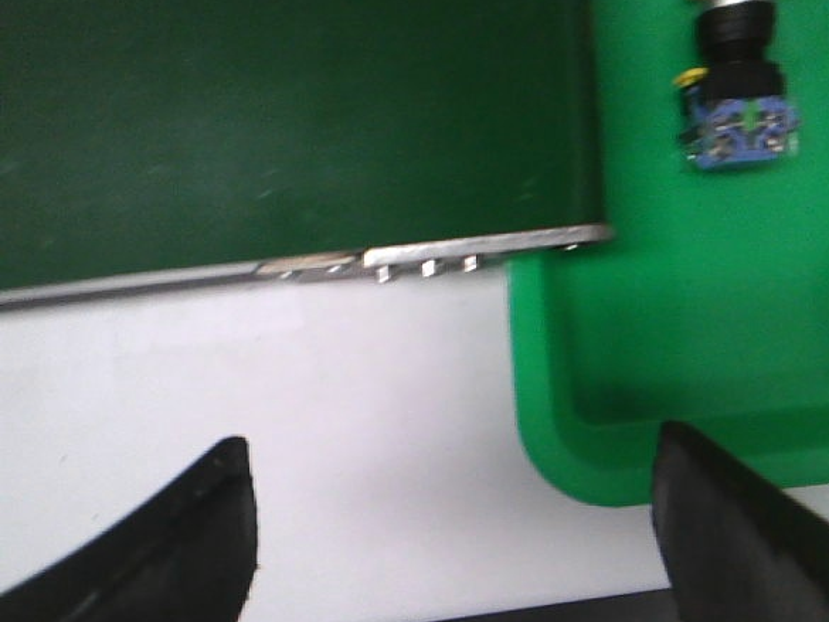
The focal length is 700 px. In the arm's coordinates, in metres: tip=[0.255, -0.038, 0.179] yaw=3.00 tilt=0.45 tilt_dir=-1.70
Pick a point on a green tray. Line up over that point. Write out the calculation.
Green tray: at (741, 312)
Going straight down, the gripper lands at: (466, 407)
Error right in the image ~ 0.113 m
Error up in the image ~ 0.035 m
Image right, in the arm's axes = (cos(yaw), sin(yaw)) = (cos(3.00), sin(3.00)) = (-0.990, 0.141)
Image up, in the arm's axes = (-sin(yaw), cos(yaw)) = (-0.141, -0.990)
Move = error right * image right + error up * image up = 0.113 * (-0.990, 0.141) + 0.035 * (-0.141, -0.990) = (-0.117, -0.019) m
Target = tip + move = (0.255, -0.038) + (-0.117, -0.019) = (0.138, -0.057) m
Distance to move = sqrt((-0.117)**2 + (-0.019)**2) = 0.119 m
Already lined up (within 0.02 m)? 0.119 >= 0.02, so no
